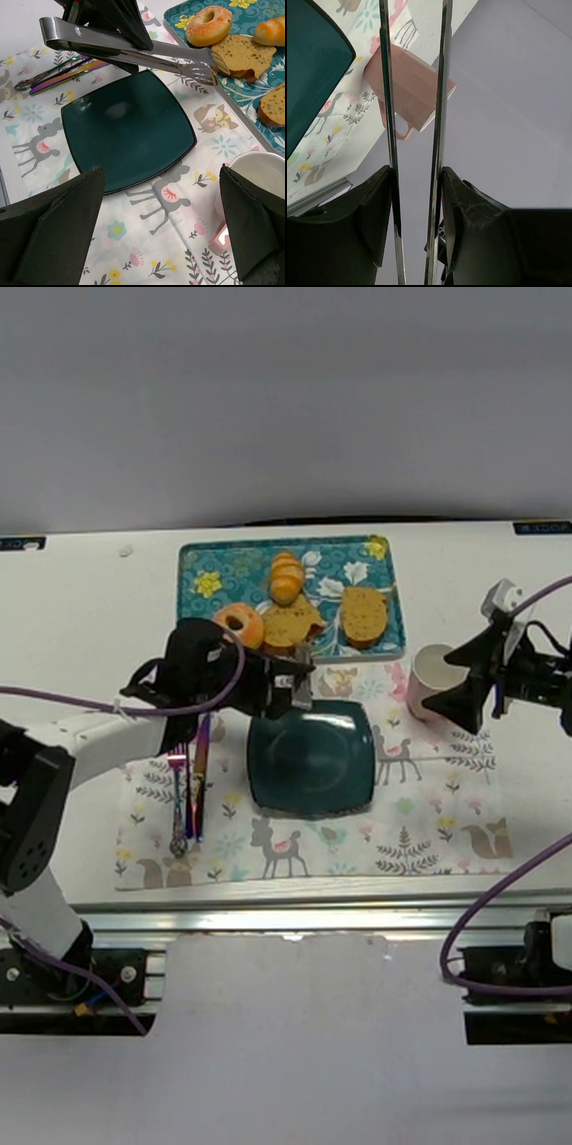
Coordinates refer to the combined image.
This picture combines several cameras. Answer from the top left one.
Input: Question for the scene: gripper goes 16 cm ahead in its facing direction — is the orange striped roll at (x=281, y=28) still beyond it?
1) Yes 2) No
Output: 1
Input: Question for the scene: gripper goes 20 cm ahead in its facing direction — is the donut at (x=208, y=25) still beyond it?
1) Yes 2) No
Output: 1
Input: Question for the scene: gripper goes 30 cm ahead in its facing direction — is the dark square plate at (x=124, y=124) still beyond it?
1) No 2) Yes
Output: 1
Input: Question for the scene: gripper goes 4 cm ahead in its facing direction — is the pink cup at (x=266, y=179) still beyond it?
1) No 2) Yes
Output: 2
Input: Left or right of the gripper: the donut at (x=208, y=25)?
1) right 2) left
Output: 1
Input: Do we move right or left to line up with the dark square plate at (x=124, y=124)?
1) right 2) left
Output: 2
